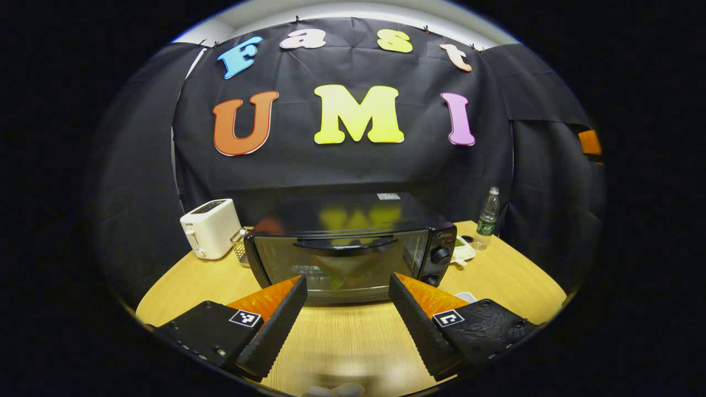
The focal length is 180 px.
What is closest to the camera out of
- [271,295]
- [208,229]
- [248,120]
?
[271,295]

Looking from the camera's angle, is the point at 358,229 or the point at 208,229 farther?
the point at 208,229

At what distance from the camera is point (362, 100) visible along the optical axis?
1.731ft

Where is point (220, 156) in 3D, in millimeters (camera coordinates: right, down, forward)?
(-492, -197, 509)

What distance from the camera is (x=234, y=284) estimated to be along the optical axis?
29.5 cm

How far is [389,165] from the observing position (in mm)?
587

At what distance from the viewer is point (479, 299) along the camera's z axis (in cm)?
23.0

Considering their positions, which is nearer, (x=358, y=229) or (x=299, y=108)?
(x=358, y=229)

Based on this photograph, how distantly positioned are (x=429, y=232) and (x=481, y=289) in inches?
9.38

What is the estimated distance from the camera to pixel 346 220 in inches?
10.20

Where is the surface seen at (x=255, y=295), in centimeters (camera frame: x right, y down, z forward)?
(-6.7, 7.4, 9.4)

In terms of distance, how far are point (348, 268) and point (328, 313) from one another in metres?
0.127

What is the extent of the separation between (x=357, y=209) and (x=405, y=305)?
0.220 meters

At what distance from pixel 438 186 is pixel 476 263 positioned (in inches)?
14.99

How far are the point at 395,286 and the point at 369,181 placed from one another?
19.51 inches

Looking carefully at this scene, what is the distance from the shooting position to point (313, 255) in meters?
0.218

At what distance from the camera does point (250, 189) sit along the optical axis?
1.821ft

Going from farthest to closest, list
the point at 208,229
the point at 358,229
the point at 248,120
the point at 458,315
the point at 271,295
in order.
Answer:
the point at 248,120 → the point at 208,229 → the point at 358,229 → the point at 271,295 → the point at 458,315

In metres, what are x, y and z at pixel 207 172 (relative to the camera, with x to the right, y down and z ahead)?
(-0.567, -0.137, 0.517)

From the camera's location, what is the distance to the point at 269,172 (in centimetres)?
55.1

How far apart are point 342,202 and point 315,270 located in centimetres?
16.7

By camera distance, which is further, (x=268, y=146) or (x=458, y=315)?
(x=268, y=146)

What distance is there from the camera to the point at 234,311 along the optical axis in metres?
0.064
